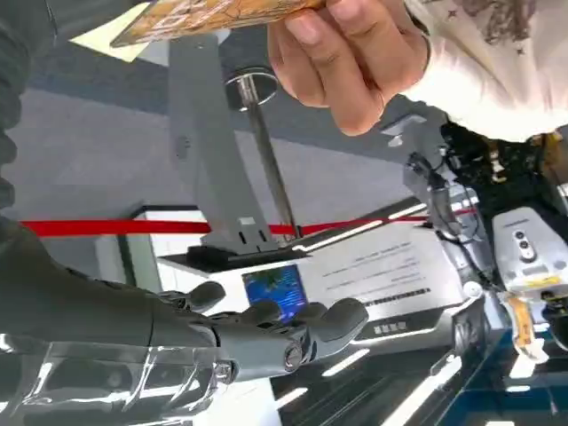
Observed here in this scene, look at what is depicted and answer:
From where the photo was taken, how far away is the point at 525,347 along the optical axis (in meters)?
1.42

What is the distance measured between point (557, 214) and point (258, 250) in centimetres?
105.2

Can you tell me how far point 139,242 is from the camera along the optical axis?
2.55m

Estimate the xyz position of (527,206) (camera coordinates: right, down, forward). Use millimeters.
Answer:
(864, -23, 1383)

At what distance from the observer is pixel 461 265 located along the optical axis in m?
1.62

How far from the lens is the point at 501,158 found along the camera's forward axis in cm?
149.4

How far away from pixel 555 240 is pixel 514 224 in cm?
13.2

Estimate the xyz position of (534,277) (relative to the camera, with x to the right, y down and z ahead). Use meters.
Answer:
(0.884, 0.228, 1.373)

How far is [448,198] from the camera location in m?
1.65

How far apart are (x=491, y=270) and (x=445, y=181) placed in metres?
0.41

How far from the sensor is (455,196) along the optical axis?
163.4cm

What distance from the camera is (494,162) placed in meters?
1.52

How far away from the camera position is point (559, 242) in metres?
1.32

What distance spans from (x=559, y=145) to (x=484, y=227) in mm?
386

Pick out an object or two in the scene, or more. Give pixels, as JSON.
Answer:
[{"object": "card", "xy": [205, 17]}]
